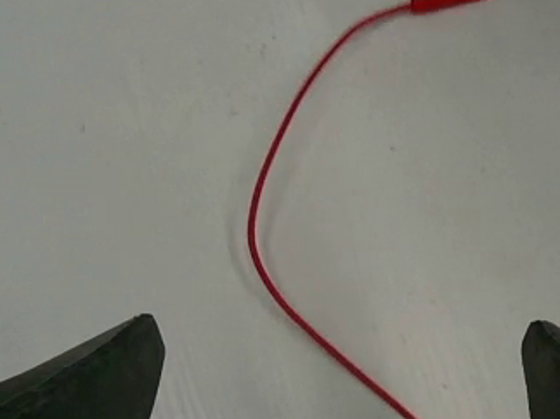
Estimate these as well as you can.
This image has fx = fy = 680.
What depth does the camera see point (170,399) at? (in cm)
roughly 27.6 centimetres

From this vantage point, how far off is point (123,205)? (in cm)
roughly 30.2 centimetres

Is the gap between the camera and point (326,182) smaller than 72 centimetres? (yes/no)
yes

